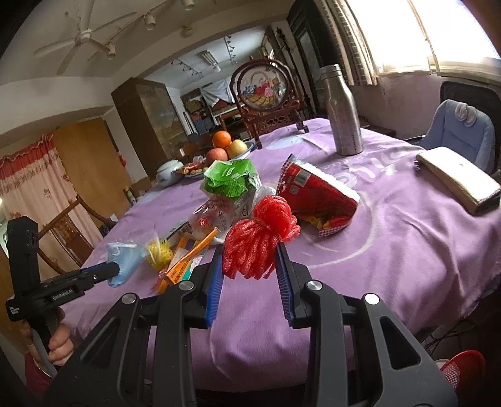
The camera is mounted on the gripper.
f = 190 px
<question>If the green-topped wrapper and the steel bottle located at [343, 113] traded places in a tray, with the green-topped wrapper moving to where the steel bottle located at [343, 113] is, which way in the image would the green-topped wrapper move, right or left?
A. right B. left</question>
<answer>A.</answer>
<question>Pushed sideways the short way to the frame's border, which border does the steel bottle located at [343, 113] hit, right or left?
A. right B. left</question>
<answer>A.</answer>
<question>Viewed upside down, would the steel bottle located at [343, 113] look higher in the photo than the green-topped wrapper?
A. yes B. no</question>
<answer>B.</answer>
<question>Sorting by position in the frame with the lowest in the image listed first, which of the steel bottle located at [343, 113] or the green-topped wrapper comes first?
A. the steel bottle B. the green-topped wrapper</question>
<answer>B.</answer>
